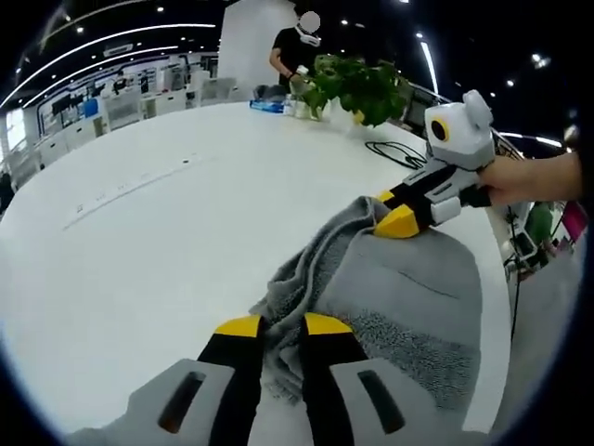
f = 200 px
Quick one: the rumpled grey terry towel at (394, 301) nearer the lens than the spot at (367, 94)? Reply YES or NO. YES
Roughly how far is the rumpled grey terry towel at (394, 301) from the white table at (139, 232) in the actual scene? 24.1 cm
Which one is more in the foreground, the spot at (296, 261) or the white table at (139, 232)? The spot at (296, 261) sits closer.
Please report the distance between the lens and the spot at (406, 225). About 15.8 cm from the camera.
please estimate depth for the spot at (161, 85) Its depth is about 202.5 cm.
